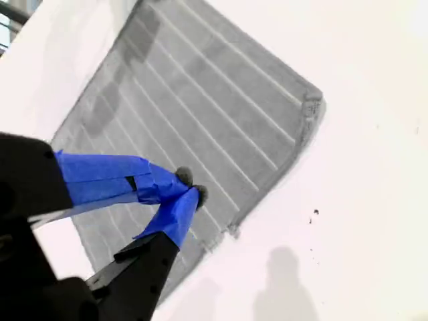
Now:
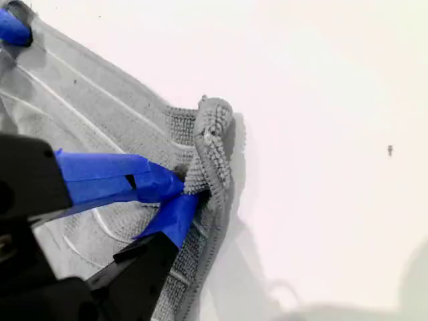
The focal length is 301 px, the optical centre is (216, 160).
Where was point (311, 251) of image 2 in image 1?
[344, 197]
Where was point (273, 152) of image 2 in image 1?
[336, 142]
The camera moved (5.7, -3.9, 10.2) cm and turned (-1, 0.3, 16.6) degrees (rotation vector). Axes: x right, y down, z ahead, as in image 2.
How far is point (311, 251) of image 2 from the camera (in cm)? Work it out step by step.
Match in image 1: (344, 197)
Lens distortion: small
Without the rotation = (344, 197) rotated by (1, -0.3, -16.6) degrees = (347, 154)
Disparity in y = 154 − 251 = -97 px
Pixels from centre = 154 − 160 = -6 px
Depth = (focal length × move down − pixels from centre × move ahead) ÷ disparity = (301 × (-3.9) − (-6) × 10.2) ÷ (-97) = (-1173.9 − (-61.2)) ÷ (-97) = -1112.7 ÷ (-97) = 11.5 cm
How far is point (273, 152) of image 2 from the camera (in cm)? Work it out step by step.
Match in image 1: (336, 142)
Lens distortion: small
Without the rotation = (336, 142) rotated by (1, -0.3, -16.6) degrees = (324, 104)
Disparity in x = 324 − 273 = 51 px
Pixels from centre = 324 − 216 = 108 px
Depth = (focal length × move right − pixels from centre × move ahead) ÷ disparity = (301 × 5.7 − 108 × 10.2) ÷ 51 = (1715.7 − 1101.6) ÷ 51 = 614.1 ÷ 51 = 12.0 cm
